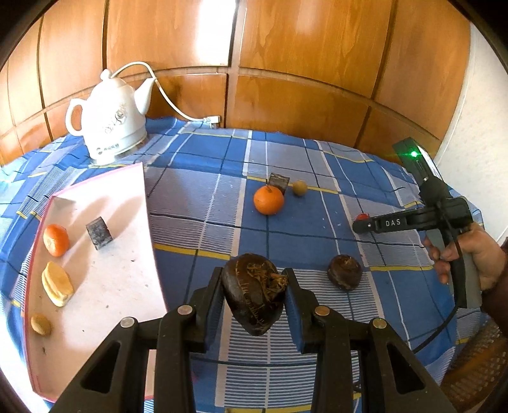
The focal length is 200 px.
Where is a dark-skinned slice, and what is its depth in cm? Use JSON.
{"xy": [254, 294], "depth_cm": 9.6}
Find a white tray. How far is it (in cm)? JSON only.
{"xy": [121, 254], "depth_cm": 18.3}
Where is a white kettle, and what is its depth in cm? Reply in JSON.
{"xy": [111, 124], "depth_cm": 26.4}
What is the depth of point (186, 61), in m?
0.338
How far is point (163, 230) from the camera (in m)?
0.219
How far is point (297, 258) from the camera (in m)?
0.221
